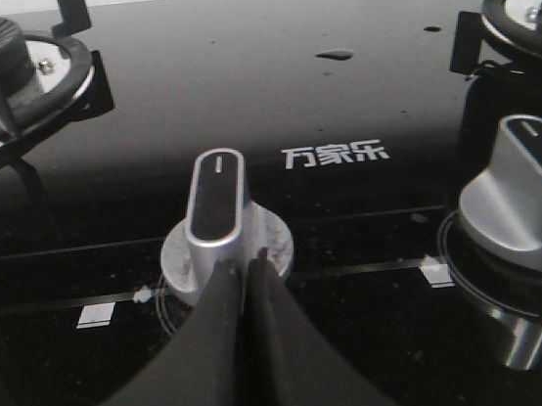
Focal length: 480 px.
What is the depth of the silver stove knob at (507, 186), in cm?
16.0
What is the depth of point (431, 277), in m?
0.16
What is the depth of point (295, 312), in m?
0.09
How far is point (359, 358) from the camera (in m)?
0.14
